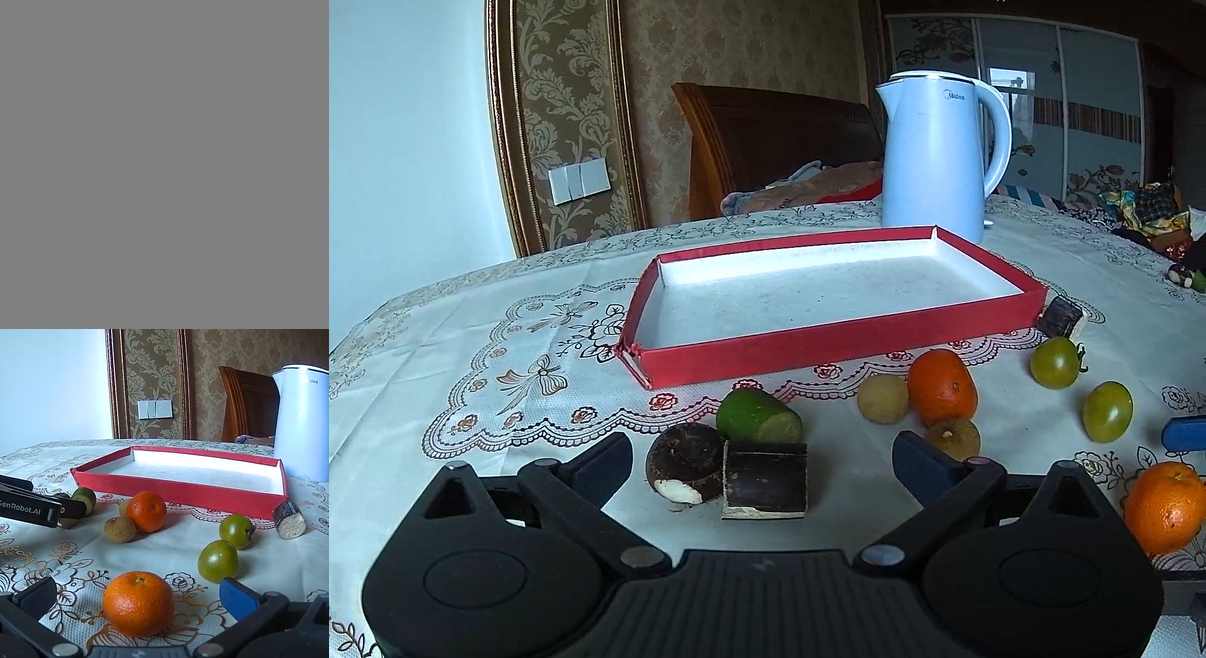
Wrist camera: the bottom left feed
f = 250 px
check: width of the orange at pixel <139, 603> < 70 mm? Format: JSON
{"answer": true}
Please estimate how far the orange at pixel <139, 603> lies from the white electric kettle at pixel <311, 424>. (Unit: mm) Format: JSON
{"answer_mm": 471}
Could you figure out which of the white electric kettle at pixel <311, 424> and the empty red tray at pixel <178, 489> is farther away? Format: JSON
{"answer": "white electric kettle"}
